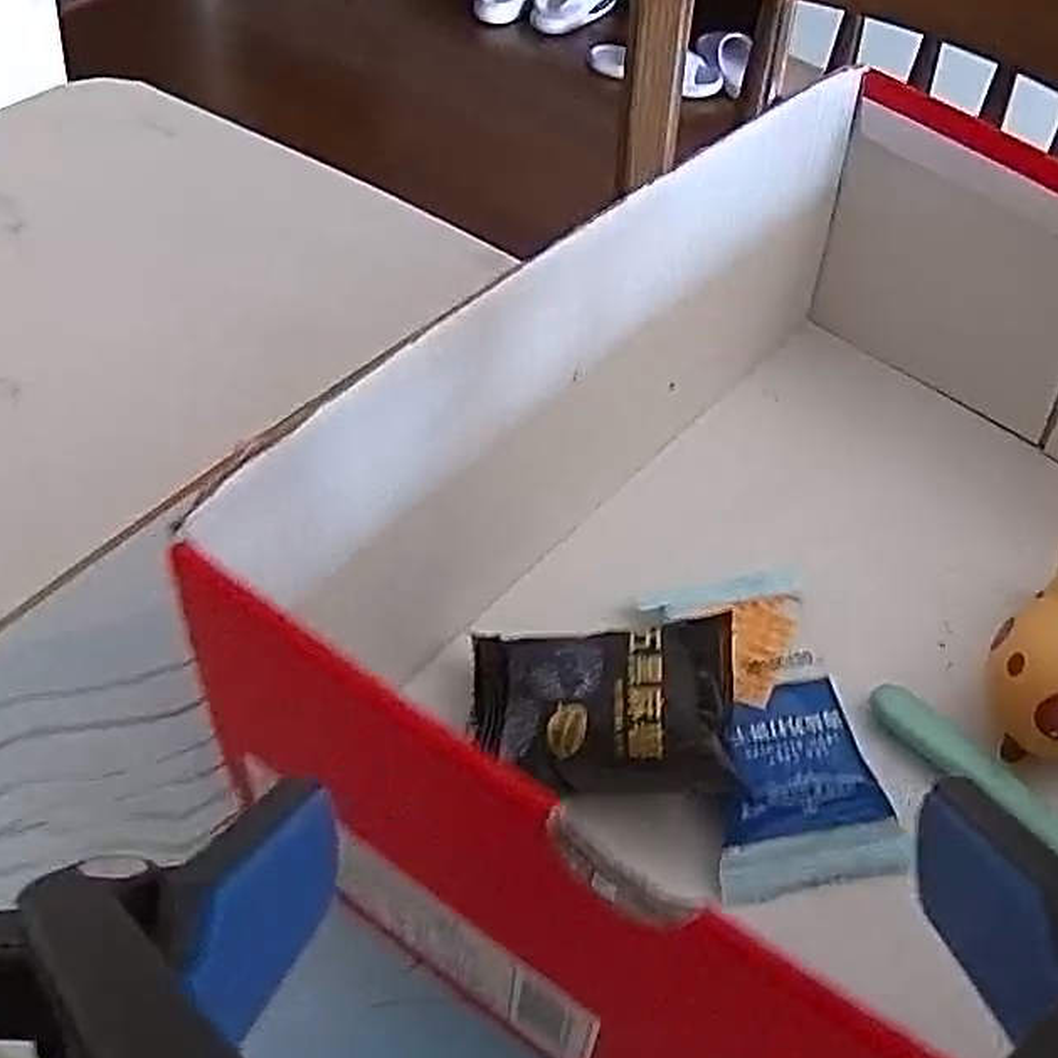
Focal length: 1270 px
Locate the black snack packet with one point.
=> (601, 710)
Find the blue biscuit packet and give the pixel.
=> (803, 769)
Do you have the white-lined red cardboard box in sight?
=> yep
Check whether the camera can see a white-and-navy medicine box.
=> nope
